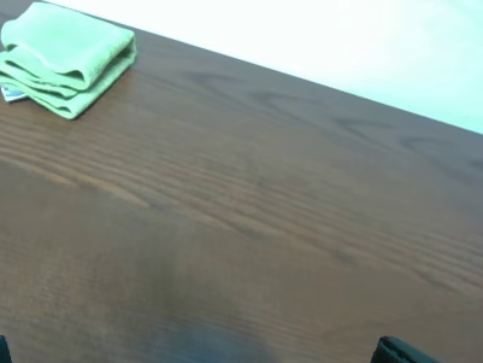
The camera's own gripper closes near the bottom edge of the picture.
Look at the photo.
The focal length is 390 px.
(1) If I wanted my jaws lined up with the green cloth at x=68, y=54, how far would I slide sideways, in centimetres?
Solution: Left: 11.9 cm.
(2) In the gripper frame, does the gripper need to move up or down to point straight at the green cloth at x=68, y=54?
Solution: Up.
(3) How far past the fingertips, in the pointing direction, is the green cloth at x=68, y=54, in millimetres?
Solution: 350 mm.
